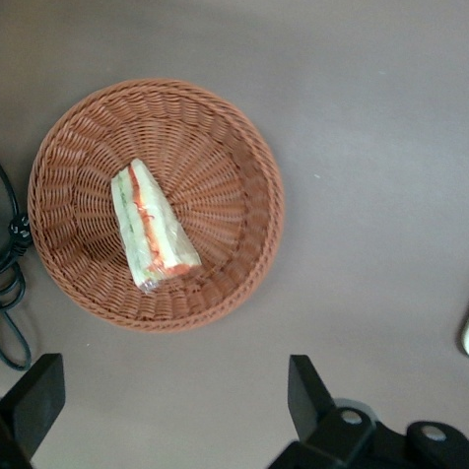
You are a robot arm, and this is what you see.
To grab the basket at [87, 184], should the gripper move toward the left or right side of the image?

left

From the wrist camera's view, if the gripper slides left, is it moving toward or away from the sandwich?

toward

